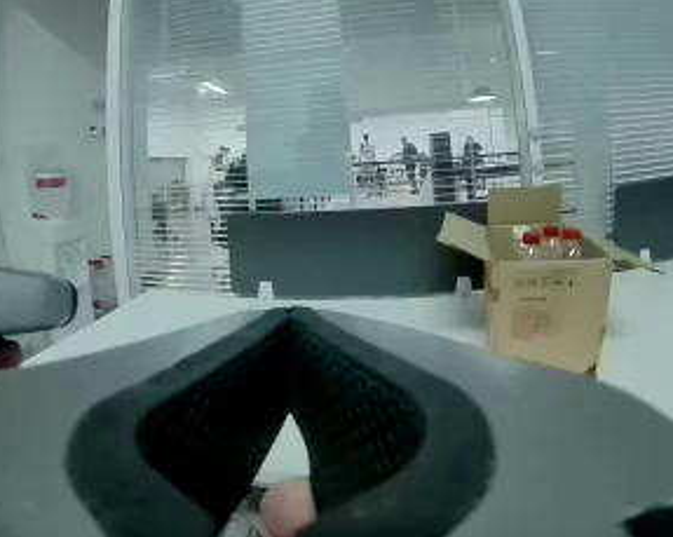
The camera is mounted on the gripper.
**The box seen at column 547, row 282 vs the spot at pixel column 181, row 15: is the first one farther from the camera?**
no

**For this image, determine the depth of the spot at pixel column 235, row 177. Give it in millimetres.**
The camera is 1007 millimetres from the spot at pixel column 235, row 177.

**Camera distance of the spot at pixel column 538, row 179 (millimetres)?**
Its depth is about 916 millimetres.

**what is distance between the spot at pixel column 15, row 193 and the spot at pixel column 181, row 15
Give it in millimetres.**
About 1605 millimetres.

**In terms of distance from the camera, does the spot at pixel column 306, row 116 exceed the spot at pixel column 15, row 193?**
no

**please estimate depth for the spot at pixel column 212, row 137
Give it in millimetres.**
971 millimetres or so.

